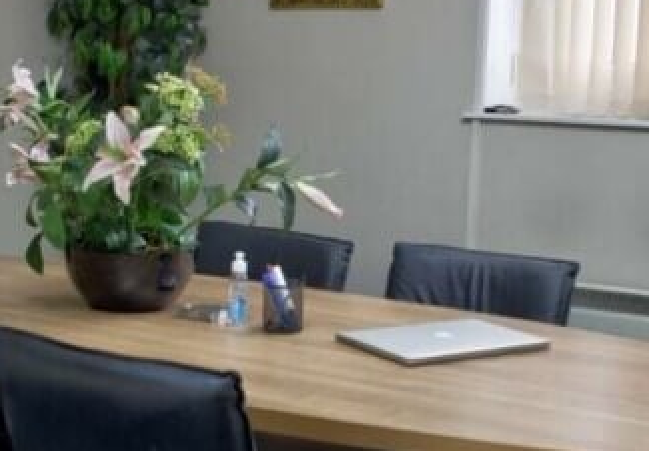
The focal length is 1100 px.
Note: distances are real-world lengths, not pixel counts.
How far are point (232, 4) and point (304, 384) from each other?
9.34 feet

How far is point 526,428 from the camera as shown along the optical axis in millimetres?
1705

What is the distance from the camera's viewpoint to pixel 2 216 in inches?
172

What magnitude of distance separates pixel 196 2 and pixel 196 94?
2.08m

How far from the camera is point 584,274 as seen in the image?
380 cm

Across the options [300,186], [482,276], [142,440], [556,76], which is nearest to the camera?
[142,440]

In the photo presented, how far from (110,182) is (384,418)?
3.13 feet

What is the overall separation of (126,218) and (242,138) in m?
2.10

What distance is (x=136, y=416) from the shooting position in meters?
1.55

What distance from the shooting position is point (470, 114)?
3960mm

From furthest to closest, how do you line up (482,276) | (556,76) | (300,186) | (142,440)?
(556,76) → (482,276) → (300,186) → (142,440)

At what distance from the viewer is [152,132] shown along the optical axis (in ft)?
7.47

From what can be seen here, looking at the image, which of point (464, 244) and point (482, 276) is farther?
point (464, 244)

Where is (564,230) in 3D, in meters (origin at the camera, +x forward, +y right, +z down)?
(3.83, 0.84, 0.02)

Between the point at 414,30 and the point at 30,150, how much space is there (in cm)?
196

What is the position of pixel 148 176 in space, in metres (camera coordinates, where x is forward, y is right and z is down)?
(2.39, -0.38, -0.10)

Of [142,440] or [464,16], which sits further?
[464,16]

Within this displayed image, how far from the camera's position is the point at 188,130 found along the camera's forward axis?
239 cm

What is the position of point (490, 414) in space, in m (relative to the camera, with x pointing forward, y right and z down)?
(1.77, 0.27, 0.31)

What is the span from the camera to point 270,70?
4429 mm

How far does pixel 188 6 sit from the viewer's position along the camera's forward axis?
4.40 meters

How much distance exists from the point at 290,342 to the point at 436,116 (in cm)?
196

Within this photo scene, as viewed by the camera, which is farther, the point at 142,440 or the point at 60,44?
the point at 60,44
